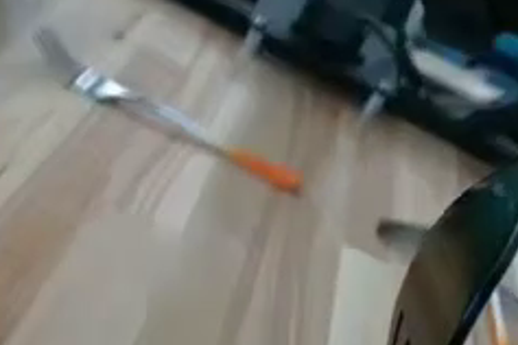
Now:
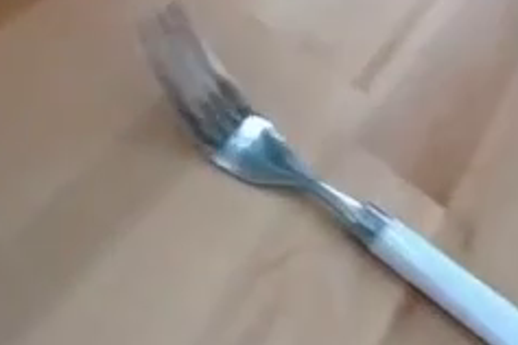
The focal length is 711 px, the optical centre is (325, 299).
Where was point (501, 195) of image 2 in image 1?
[54, 340]
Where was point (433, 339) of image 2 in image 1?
out of view
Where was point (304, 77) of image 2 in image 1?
out of view
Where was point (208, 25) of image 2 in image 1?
out of view
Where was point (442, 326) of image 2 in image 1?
out of view
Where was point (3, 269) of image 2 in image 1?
out of view
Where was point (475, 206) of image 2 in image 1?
out of view
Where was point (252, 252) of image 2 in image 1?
out of view
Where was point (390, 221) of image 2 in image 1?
out of view
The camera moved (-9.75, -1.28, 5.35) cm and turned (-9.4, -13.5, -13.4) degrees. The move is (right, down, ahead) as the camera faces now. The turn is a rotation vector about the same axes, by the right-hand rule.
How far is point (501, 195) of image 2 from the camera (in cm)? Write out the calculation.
Same point in image 1: (54, 340)
Lens distortion: small
Corrected for the turn = (54, 340) rotated by (9.4, 13.5, 13.4) degrees = (242, 182)
Disparity in x = 242 - 501 = -259 px
Pixels from centre = 242 - 325 = -83 px
Depth = (focal length * move right - pixels from centre * move ahead) / disparity = (711 * (-9.75) - (-83) * 5.35) / (-259) = (-6932.25 - (-444.05)) / (-259) = -6488.2 / (-259) = 25.1 cm
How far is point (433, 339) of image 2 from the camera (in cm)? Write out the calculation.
Same point in image 1: out of view, so can't triangulate
Depth by eye ~ 20.6 cm
